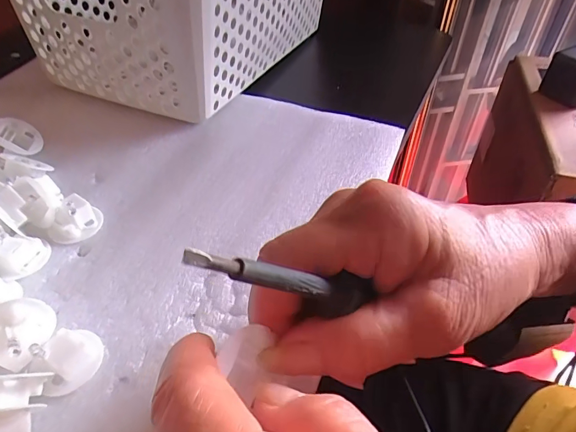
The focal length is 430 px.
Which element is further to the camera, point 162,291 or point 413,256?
point 162,291

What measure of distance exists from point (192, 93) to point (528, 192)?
542 millimetres

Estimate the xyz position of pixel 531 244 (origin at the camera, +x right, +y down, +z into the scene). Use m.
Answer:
(0.096, 0.011, 0.170)

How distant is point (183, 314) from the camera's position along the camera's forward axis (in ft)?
0.75

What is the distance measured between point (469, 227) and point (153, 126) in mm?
279

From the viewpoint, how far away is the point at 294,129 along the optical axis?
356 mm

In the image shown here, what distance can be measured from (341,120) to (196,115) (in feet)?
0.40

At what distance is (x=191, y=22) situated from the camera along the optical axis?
0.979ft

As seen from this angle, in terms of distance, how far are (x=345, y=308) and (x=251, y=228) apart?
13.6 cm

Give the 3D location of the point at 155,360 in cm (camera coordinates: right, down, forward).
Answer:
(-6.5, 7.1, 20.8)

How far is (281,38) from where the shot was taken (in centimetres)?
43.4

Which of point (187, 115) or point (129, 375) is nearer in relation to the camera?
point (129, 375)

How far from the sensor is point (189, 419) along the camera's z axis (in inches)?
4.05

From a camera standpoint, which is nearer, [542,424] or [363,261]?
[363,261]

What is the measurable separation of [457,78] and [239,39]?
1.683 feet

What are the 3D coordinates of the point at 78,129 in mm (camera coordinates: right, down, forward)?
(-182, -75, 369)

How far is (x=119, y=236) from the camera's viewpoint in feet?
0.87

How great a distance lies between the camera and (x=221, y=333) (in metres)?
0.22

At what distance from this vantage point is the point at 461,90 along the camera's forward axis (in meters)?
0.75

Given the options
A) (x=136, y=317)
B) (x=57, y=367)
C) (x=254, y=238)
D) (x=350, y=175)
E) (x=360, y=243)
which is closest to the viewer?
(x=360, y=243)

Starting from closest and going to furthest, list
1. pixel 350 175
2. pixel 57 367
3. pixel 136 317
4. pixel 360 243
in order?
1. pixel 360 243
2. pixel 57 367
3. pixel 136 317
4. pixel 350 175

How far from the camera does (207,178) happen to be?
1.021 ft

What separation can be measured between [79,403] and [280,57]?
374 mm
